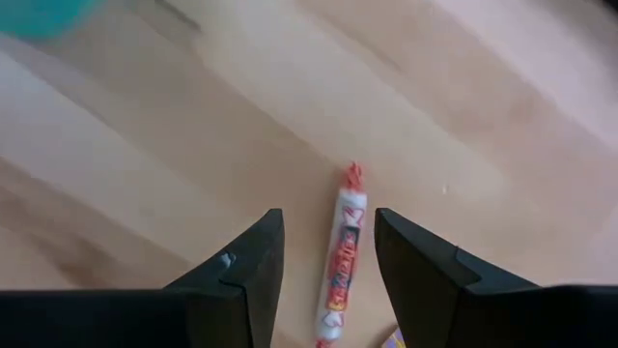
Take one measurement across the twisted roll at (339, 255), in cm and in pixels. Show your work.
Physical size ≈ 1.3 cm
Opposite edges: (327, 253), (355, 258)
Size in the image = √((355 - 327)² + (258 - 253)²) = 28 px
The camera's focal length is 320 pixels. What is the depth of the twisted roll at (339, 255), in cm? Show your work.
Distance from the camera = focal length · physical size / size in the image = 320 · 1.3 / 28 = 14.9 cm
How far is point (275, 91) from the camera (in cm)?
14.0
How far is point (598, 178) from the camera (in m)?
0.155
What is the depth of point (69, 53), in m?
0.131
